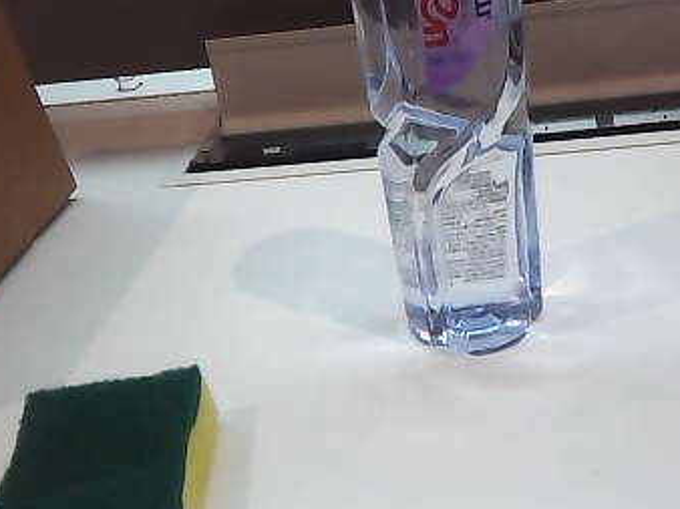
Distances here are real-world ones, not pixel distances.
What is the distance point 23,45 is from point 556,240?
1.483 feet

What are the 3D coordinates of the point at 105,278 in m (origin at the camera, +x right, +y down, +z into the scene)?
(-0.126, 0.013, 0.503)

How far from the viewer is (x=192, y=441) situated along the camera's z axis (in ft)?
1.114

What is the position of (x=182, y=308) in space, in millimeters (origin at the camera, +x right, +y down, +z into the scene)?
(-79, 27, 464)

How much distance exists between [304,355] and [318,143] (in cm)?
23.2

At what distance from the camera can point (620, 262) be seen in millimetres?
431

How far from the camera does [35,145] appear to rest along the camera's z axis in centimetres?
55.6

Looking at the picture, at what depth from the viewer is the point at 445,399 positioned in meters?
0.369

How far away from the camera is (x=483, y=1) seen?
312mm

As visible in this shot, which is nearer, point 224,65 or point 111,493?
point 111,493

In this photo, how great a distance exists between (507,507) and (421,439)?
0.161ft

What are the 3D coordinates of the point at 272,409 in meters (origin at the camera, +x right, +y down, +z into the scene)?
(-0.028, 0.065, 0.383)

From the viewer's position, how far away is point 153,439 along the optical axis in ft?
1.110

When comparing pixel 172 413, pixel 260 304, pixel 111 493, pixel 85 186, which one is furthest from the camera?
pixel 85 186

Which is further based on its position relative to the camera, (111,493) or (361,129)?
(361,129)

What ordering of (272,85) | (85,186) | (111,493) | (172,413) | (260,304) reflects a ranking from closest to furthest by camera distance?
(111,493)
(172,413)
(260,304)
(85,186)
(272,85)

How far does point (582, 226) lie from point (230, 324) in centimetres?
18.5

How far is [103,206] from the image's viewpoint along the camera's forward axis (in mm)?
581

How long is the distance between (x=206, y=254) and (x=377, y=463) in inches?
7.88

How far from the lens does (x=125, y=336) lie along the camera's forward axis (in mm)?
451

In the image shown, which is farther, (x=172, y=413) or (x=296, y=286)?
(x=296, y=286)

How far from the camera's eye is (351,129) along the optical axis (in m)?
0.625

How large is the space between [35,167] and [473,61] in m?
0.324
